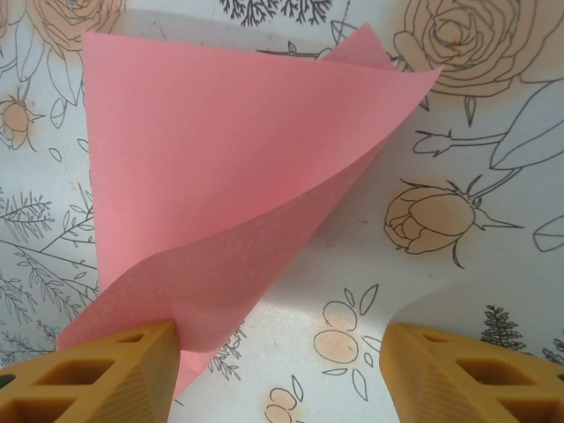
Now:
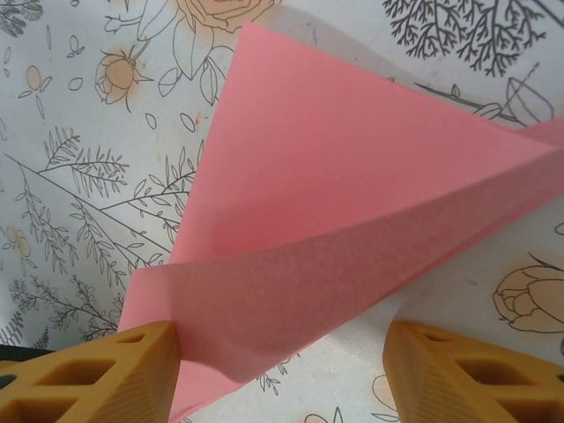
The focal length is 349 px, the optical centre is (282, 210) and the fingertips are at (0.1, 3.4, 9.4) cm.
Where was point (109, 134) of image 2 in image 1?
[25, 177]
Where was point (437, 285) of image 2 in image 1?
[334, 232]
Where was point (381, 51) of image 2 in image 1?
[220, 29]
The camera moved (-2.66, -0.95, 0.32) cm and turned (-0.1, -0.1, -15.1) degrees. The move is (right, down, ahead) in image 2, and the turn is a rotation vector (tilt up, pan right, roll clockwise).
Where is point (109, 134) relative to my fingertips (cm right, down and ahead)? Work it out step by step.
Match in image 1: (25, 177)
Lens distortion: small
Without the rotation = (25, 177) rotated by (0.1, 0.1, 15.1) degrees = (43, 111)
Parallax in x = 43 − 109 = -66 px
Pixels from centre = 43 − 282 = -239 px
Depth = (focal length × move right − pixels from centre × move ahead) ÷ parallax = (349 × (-2.66) − (-239) × 0.32) ÷ (-66) = (-928.34 − (-76.48)) ÷ (-66) = -851.86 ÷ (-66) = 12.9 cm
Right of the camera = (x − centre x) × depth ÷ focal length = (109 − 282) × 12.9 ÷ 349 = -6.4 cm
Down from the camera = (y − centre y) × depth ÷ focal length = (134 − 210) × 12.9 ÷ 349 = -2.8 cm
Offset = (right, down, depth) − fingertips = (-6.4, -2.8, 12.9) − (0.1, 3.4, 9.4) = (-6.5, -6.2, 3.5) cm
Would closing now pinch that exact spot? no
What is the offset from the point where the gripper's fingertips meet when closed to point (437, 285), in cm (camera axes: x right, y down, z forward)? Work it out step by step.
Match in image 1: (334, 232)
Lens distortion: small
Without the rotation = (334, 232) rotated by (0.1, 0.1, 15.1) degrees = (327, 244)
Parallax in x = 327 − 437 = -110 px
Pixels from centre = 327 − 282 = 45 px
Depth = (focal length × move right − pixels from centre × move ahead) ÷ parallax = (349 × (-2.66) − 45 × 0.32) ÷ (-110) = (-928.34 − 14.4) ÷ (-110) = -942.74 ÷ (-110) = 8.6 cm
Right of the camera = (x − centre x) × depth ÷ focal length = (437 − 282) × 8.6 ÷ 349 = 3.8 cm
Down from the camera = (y − centre y) × depth ÷ focal length = (285 − 210) × 8.6 ÷ 349 = 1.8 cm
Offset = (right, down, depth) − fingertips = (3.8, 1.8, 8.6) − (0.1, 3.4, 9.4) = (3.7, -1.6, -0.8) cm
Would closing now pinch that exact spot? maybe
